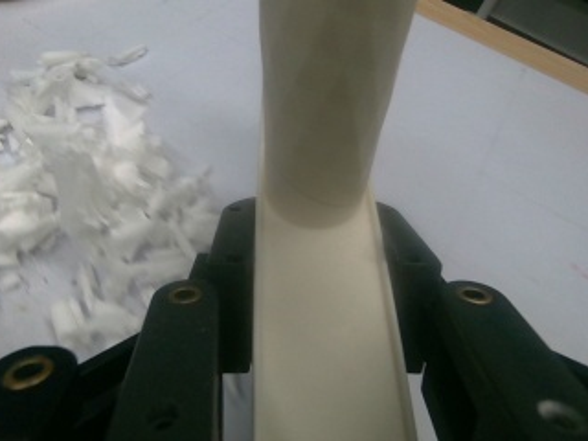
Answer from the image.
**Question:** Which of these two is further from the camera: the spot at (68, 46), the spot at (316, 146)? Use a full sentence.
**Answer:** When the spot at (68, 46) and the spot at (316, 146) are compared by camera distance, the farther is the spot at (68, 46).

**Question:** I want to know how far the spot at (129, 237) is from the spot at (537, 287). Use a full sentence.
**Answer:** The spot at (129, 237) and the spot at (537, 287) sit about 19.2 centimetres from each other.

**Question:** closest to cam between the spot at (129, 237) and the spot at (537, 287)? Use a full sentence.
**Answer:** Of the spot at (129, 237) and the spot at (537, 287), nearest the camera position is the spot at (129, 237).

**Question:** Which has the lower depth value, the spot at (4, 269) or the spot at (33, 94)? Use a full sentence.
**Answer:** The spot at (4, 269) and the spot at (33, 94) differ in depth, and the closer of them is the spot at (4, 269).

